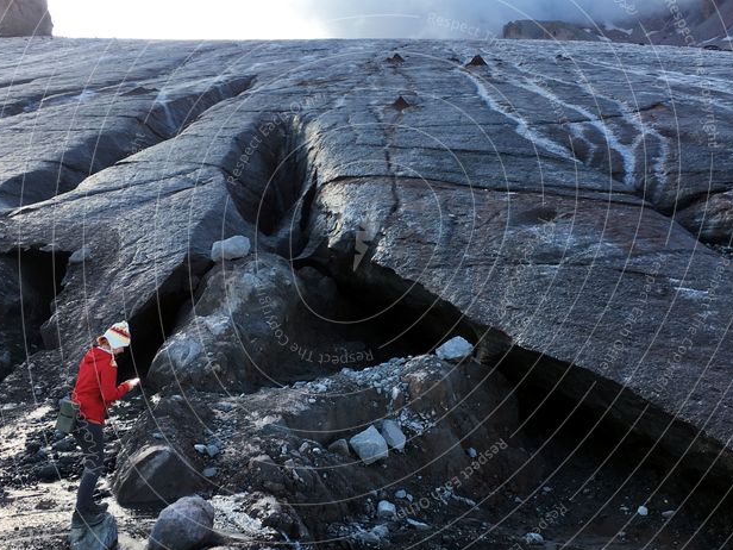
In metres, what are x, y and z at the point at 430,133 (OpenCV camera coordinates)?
(1.11, -2.45, 12.63)

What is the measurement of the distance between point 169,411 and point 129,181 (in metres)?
6.19

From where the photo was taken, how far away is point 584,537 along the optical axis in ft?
21.6

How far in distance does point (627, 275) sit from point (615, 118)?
5868 mm

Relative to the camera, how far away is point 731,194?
999 centimetres

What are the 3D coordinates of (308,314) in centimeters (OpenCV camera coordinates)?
(-77, 53, 967)

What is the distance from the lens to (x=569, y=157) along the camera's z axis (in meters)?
11.5

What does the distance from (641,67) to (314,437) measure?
1481 cm

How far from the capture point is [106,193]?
11579 mm

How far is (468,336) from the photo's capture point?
8288mm

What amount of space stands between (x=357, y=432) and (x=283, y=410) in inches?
30.5

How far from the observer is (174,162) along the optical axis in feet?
41.2

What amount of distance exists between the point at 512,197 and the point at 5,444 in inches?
273

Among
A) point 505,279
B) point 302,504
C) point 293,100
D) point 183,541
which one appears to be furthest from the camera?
point 293,100

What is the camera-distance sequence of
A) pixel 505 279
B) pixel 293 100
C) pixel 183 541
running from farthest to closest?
pixel 293 100 > pixel 505 279 > pixel 183 541

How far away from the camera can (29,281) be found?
10360mm

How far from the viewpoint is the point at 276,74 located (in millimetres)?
19196

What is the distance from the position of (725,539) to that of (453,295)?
11.5 ft

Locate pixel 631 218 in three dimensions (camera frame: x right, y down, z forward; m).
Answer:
(3.47, -0.74, 9.55)

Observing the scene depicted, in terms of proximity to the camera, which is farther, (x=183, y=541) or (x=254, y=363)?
(x=254, y=363)

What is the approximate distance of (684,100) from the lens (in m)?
14.0

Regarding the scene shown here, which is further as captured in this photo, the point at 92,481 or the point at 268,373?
the point at 268,373

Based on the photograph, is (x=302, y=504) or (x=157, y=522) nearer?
(x=157, y=522)
